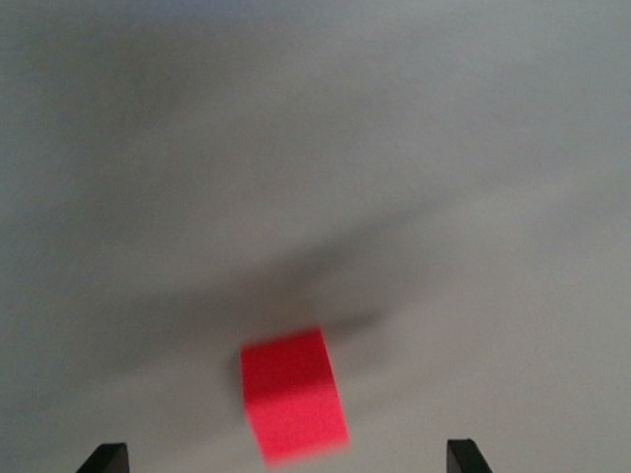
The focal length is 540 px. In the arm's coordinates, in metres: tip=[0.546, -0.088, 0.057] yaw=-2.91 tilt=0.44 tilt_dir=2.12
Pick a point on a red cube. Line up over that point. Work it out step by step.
Red cube: at (289, 394)
Going straight down, the gripper lands at: (272, 318)
Offset right in the image: about 0.004 m
Offset up in the image: about -0.015 m
Image right, in the arm's axes = (cos(yaw), sin(yaw)) = (cos(-2.91), sin(-2.91)) = (-0.973, -0.230)
Image up, in the arm's axes = (-sin(yaw), cos(yaw)) = (0.230, -0.973)
Move = offset right * image right + offset up * image up = 0.004 * (-0.973, -0.230) + (-0.015) * (0.230, -0.973) = (-0.007, 0.014) m
Target = tip + move = (0.546, -0.088) + (-0.007, 0.014) = (0.539, -0.074) m
Length of the move = sqrt((-0.007)^2 + 0.014^2) = 0.016 m
Lined up before moving (within 0.02 m)? 0.016 < 0.02, so yes
